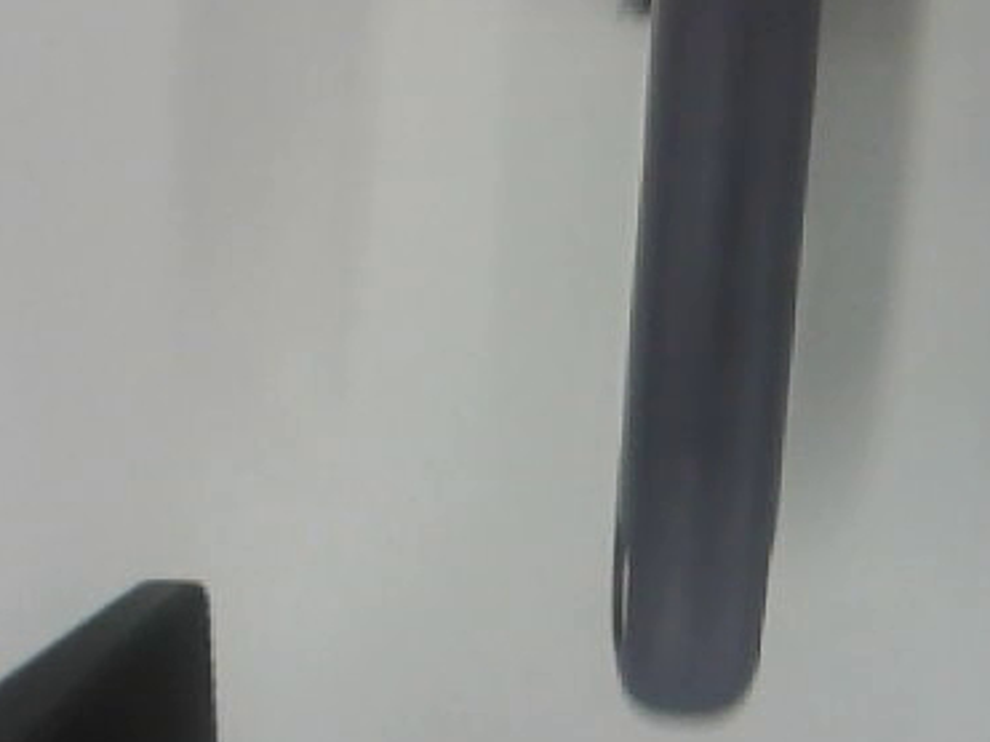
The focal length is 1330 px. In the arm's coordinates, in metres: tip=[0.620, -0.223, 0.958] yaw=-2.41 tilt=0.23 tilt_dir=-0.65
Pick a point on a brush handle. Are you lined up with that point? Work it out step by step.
Brush handle: at (719, 268)
Spot straight below the gripper: (652, 438)
Gap right in the image ≈ 0.010 m
Gap up in the image ≈ 0.027 m
Image right, in the arm's axes = (cos(yaw), sin(yaw)) = (cos(-2.41), sin(-2.41)) = (-0.744, -0.668)
Image up, in the arm's axes = (-sin(yaw), cos(yaw)) = (0.668, -0.744)
Move = gap right × image right + gap up × image up = 0.010 × (-0.744, -0.668) + 0.027 × (0.668, -0.744) = (0.011, -0.027) m
Target = tip + move = (0.620, -0.223) + (0.011, -0.027) = (0.631, -0.250) m
Length of the move = √(0.011² + (-0.027)²) = 0.029 m
Lined up (within 0.02 m)? 0.029 ≥ 0.02, so no
